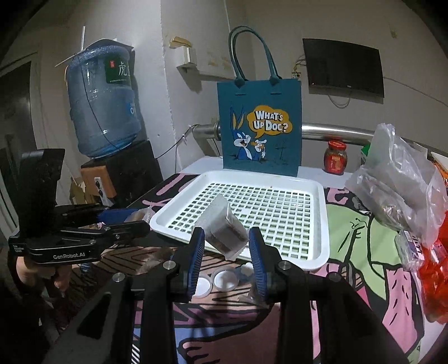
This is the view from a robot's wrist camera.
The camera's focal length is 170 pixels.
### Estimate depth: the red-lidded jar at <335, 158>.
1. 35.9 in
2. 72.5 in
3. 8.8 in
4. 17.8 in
4. 17.8 in

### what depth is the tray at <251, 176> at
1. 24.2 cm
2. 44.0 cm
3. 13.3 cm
2. 44.0 cm

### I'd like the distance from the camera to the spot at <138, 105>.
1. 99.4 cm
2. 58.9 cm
2. 58.9 cm

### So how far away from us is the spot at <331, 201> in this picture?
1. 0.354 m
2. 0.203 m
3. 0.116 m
1. 0.354 m

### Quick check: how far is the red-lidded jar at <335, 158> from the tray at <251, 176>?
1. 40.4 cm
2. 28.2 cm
2. 28.2 cm

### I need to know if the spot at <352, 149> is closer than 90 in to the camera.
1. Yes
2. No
1. Yes

